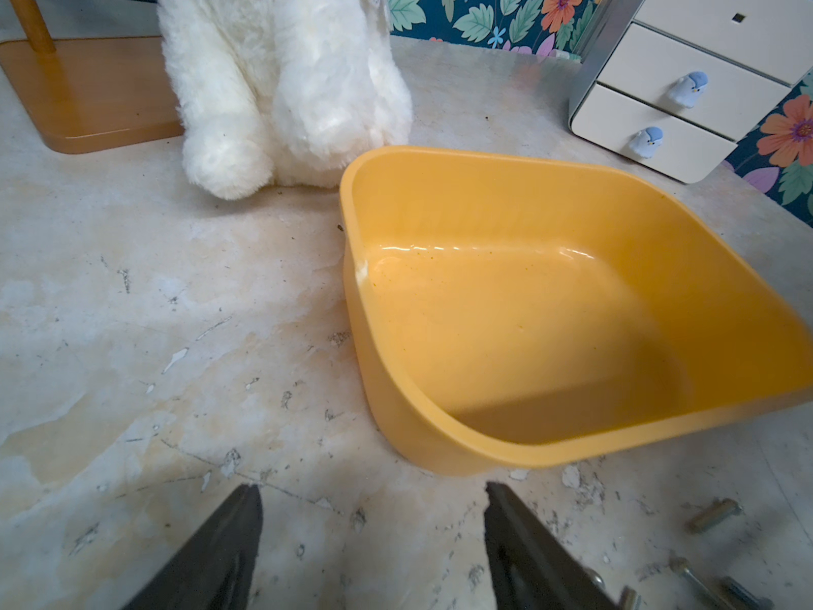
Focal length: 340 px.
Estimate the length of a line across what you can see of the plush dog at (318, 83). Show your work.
Actual size ≈ 12.2 cm
Edges: (179, 101), (399, 73)
Size in the image = √((399 − 179)² + (101 − 73)²) = 222 px
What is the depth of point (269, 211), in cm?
23.4
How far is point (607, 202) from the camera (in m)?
0.25
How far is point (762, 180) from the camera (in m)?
0.51
